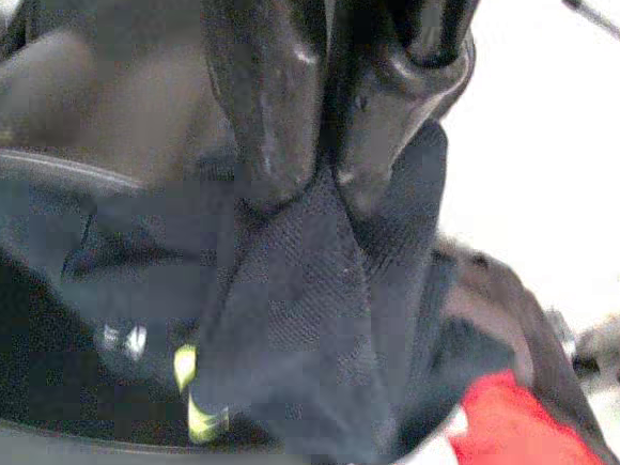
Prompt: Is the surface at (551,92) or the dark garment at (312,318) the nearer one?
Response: the dark garment at (312,318)

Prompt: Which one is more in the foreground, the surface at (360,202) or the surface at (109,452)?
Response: the surface at (360,202)

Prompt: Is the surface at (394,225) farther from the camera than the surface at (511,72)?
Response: no

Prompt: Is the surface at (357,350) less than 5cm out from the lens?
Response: no

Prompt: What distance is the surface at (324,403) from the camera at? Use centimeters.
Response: 11.1cm

